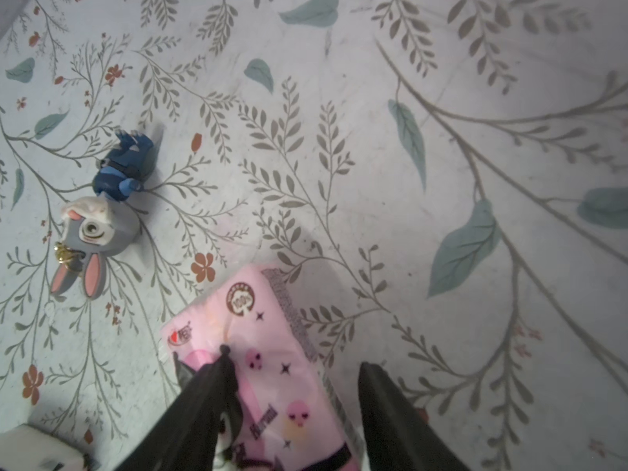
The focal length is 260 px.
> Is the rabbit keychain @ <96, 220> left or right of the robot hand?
Left.
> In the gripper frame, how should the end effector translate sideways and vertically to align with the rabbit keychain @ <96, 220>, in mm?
Left 91 mm, up 37 mm.
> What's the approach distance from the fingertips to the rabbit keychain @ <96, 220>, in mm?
48 mm.
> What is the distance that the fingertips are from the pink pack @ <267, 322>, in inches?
1 in.
